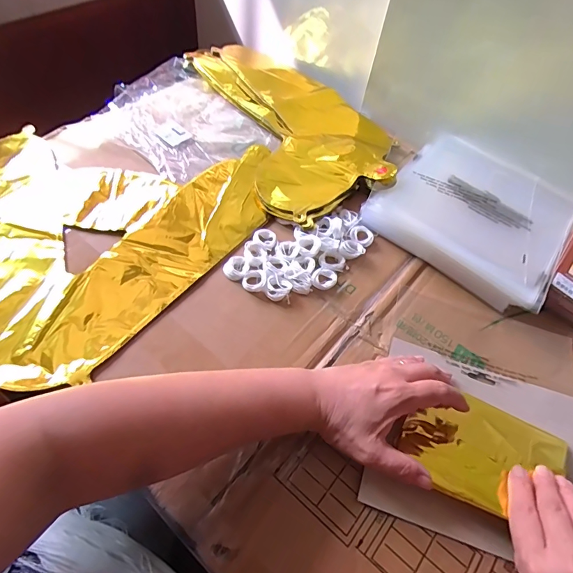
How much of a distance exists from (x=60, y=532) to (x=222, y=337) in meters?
0.275

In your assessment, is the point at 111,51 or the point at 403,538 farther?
the point at 111,51

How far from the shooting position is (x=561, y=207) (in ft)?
1.799

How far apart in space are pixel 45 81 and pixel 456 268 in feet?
3.218

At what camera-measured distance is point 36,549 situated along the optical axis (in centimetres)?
42.0

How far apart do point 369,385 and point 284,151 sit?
371 mm

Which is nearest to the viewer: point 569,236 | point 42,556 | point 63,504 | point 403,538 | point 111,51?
point 63,504

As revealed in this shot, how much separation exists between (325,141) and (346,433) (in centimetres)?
43.1

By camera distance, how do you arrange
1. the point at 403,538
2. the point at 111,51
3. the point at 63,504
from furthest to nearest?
1. the point at 111,51
2. the point at 403,538
3. the point at 63,504

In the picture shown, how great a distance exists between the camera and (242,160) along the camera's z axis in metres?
0.552

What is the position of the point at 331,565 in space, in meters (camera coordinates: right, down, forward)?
(0.036, 0.224, 0.325)

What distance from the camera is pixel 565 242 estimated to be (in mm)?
509

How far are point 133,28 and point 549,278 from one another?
1.149 metres

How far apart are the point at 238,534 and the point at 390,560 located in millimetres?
126

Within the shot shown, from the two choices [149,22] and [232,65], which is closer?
[232,65]

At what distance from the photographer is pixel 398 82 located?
61.5 cm

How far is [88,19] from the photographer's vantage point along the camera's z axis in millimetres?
958

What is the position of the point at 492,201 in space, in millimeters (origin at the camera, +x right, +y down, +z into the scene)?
(276, -113, 542)

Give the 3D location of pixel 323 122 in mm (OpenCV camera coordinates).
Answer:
(63, -276, 681)

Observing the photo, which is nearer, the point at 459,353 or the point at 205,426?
the point at 205,426

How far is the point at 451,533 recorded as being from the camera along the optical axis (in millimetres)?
343

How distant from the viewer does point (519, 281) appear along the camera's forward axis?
18.33 inches

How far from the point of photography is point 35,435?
0.767 feet
